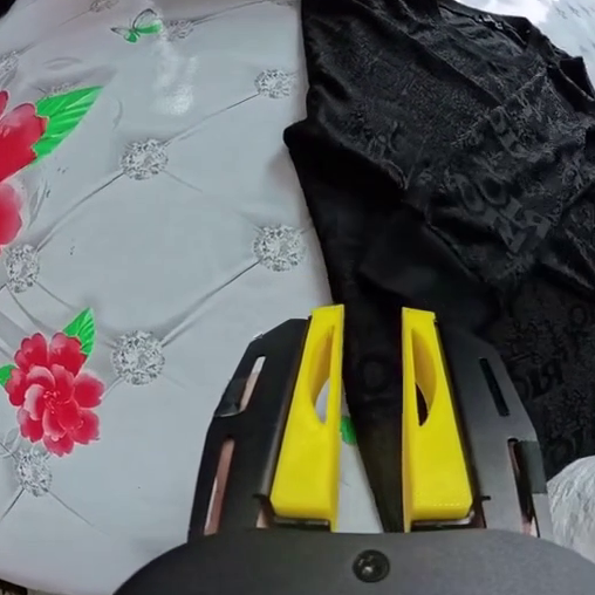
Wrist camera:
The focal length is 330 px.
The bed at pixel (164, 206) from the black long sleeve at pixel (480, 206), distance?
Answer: 25.9 centimeters
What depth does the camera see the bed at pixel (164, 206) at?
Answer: 23.1 centimeters
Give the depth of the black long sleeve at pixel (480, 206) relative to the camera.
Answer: 25.5 centimeters
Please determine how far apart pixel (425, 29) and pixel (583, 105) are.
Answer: 28.7 centimeters
